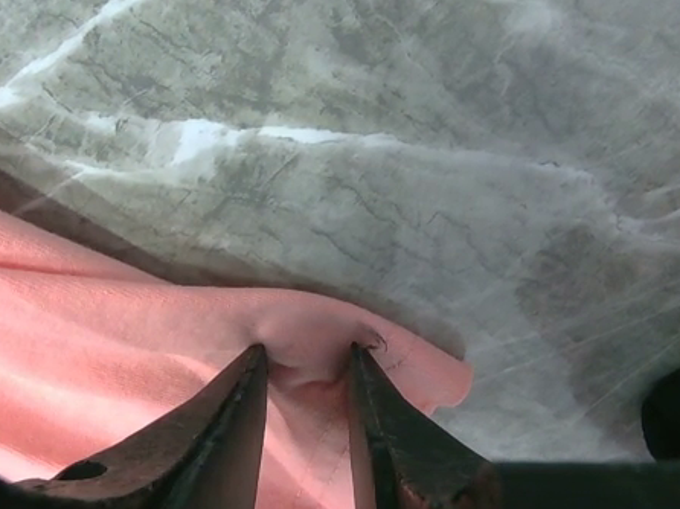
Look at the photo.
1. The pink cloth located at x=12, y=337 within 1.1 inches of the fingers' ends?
no
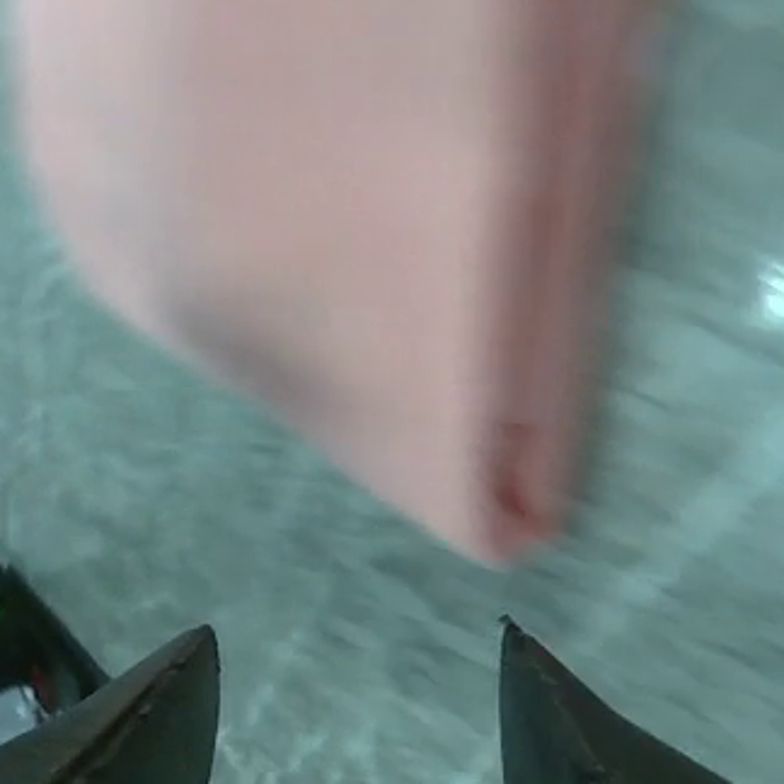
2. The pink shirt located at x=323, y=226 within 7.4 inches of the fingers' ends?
yes
